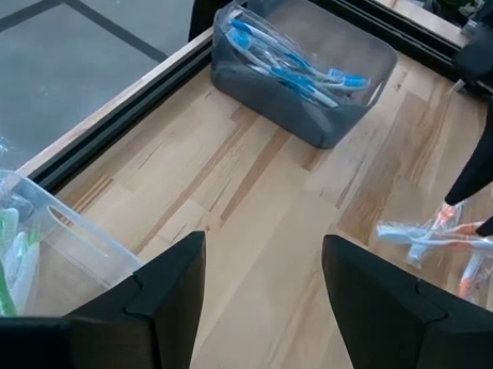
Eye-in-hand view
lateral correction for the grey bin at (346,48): right
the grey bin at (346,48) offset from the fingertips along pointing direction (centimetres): 38.1
